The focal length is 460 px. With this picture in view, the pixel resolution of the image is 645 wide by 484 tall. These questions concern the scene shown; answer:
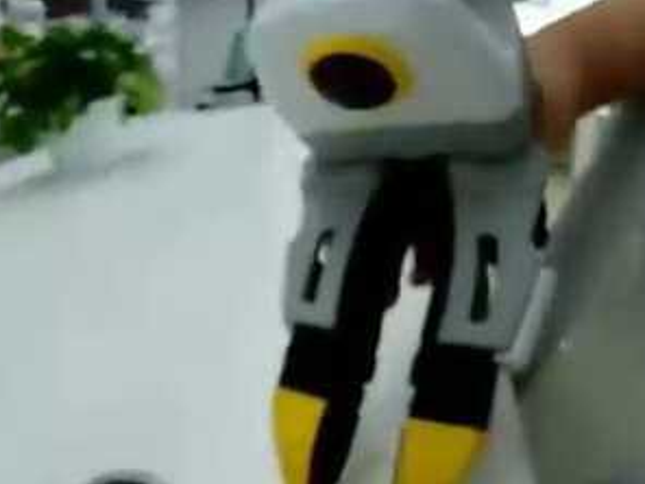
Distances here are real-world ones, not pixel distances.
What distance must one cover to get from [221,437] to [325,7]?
0.164 m

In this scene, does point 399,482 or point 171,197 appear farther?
point 171,197

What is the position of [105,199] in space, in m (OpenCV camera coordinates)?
(-0.282, -0.064, 0.560)

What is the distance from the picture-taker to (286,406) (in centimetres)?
14.3

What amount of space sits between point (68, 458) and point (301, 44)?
0.600 ft

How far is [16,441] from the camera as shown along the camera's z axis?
0.168 metres

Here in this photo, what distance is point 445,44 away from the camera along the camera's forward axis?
0.332 ft

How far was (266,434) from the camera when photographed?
18.1 centimetres

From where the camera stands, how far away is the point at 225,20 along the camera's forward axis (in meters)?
4.525

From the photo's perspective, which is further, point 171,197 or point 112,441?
point 171,197

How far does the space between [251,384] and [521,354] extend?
0.136 m

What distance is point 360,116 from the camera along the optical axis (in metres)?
0.128

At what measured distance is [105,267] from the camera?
0.351 metres

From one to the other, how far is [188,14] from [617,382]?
210.16 inches

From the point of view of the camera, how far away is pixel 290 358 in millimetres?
150

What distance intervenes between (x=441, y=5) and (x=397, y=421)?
0.532ft

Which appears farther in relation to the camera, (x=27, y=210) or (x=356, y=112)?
(x=27, y=210)

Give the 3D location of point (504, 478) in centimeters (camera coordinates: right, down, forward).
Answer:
(7.3, 8.9, 15.3)

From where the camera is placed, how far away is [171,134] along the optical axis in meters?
1.130

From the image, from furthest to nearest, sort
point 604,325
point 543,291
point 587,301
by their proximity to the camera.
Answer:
point 587,301, point 604,325, point 543,291

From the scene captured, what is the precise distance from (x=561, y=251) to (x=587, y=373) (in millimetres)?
76

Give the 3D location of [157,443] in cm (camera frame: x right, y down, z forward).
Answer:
(-7.1, 8.4, 17.4)

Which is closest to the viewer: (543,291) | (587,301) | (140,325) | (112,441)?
(543,291)
